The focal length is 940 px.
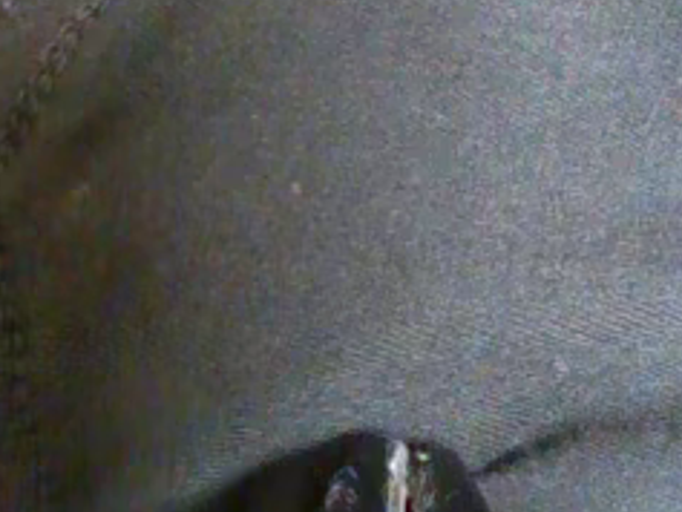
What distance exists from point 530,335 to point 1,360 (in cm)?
5.7

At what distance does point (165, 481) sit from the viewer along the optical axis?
103 millimetres

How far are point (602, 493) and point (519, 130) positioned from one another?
0.141ft

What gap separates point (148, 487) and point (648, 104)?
0.071 meters

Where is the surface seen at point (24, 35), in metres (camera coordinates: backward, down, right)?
(-0.101, -0.024, -0.034)

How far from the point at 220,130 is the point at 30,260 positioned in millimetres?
24

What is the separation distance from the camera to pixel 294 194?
0.105 metres

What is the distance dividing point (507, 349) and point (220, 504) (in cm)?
3.5

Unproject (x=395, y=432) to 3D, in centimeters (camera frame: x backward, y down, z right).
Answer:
(-10.5, 1.9, 0.6)

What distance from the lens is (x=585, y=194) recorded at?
0.356 feet

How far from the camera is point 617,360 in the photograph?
4.29 inches

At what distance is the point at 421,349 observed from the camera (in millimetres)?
105

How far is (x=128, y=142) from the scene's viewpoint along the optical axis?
0.104 meters

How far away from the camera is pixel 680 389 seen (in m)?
0.110

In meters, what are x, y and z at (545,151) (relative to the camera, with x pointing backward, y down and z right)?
(-0.108, -0.012, 0.024)

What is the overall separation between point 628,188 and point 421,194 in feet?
0.083

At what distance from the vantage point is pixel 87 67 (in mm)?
102

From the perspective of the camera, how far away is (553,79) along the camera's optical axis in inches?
4.29
